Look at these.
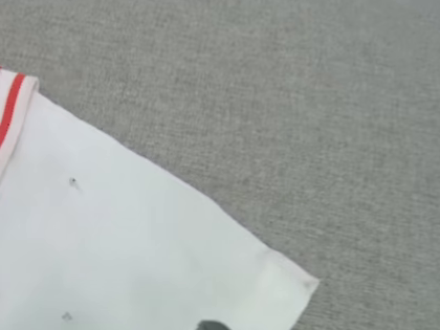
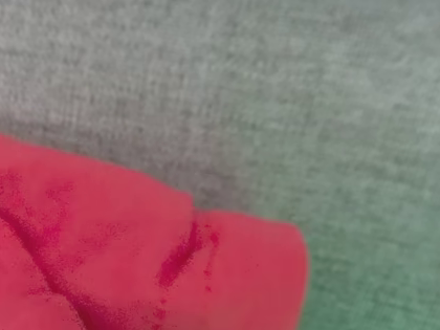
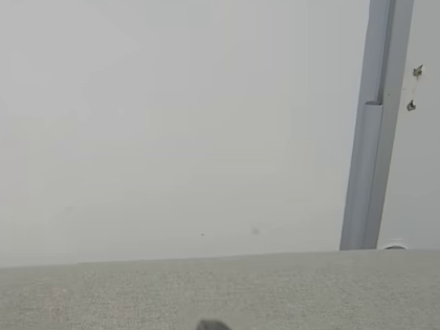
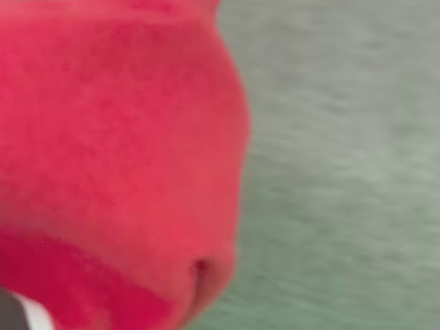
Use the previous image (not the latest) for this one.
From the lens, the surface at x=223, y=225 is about 66 centimeters away.
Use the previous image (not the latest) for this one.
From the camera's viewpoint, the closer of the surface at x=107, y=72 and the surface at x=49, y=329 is the surface at x=49, y=329.
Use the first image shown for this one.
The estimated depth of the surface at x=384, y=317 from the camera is 19 centimeters.
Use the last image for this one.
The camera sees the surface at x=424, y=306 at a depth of 12 centimeters.
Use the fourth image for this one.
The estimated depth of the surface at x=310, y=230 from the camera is 12 centimeters.
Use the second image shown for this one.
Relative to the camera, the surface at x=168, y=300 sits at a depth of 8 centimeters.
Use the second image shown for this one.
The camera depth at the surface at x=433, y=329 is 9 centimeters.
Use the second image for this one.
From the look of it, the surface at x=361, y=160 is 9 centimeters from the camera.
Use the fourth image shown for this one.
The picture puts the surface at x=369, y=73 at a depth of 12 centimeters.
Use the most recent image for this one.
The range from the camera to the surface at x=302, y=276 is 12 centimeters.
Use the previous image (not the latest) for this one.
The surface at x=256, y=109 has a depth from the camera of 63 centimeters.
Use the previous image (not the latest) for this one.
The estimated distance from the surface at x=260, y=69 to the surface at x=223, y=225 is 19 centimeters.
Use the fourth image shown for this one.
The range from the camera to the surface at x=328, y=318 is 11 centimeters.
